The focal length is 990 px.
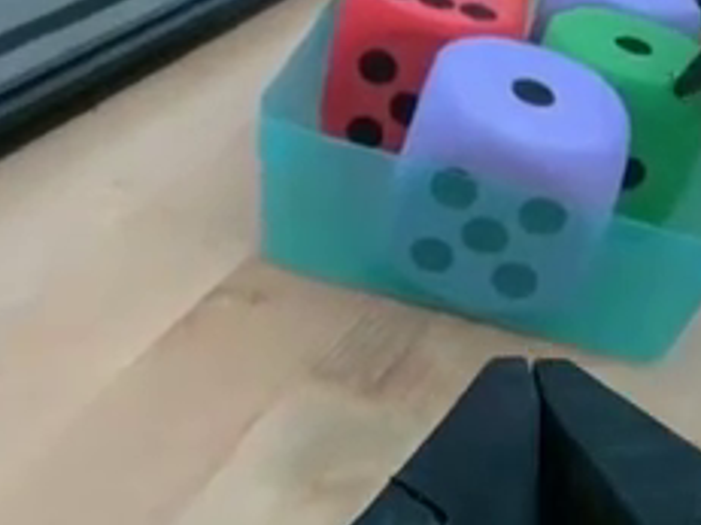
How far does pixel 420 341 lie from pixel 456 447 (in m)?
0.28

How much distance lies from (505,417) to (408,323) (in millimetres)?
283

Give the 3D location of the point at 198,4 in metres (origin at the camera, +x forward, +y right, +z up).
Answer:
(0.517, -0.078, 0.135)

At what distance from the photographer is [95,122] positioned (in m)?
0.44

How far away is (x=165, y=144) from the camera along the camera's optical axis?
0.44 meters

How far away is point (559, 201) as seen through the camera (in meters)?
0.33

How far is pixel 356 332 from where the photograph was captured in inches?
14.27

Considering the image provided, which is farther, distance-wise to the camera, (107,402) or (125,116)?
(125,116)

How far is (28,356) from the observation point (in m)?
0.32

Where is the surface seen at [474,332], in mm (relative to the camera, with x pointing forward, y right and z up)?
(374, 48, -26)

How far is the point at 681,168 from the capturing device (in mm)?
400

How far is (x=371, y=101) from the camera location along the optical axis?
417 millimetres

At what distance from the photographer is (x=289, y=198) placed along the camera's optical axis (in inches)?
14.32

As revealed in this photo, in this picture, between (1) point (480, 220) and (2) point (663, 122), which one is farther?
(2) point (663, 122)

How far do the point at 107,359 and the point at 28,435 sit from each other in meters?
0.04

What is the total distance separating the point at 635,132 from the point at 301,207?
0.470ft

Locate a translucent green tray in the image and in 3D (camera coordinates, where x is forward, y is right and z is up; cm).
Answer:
(374,210), at (35.4, 0.9, 1.9)

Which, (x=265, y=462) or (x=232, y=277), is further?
(x=232, y=277)
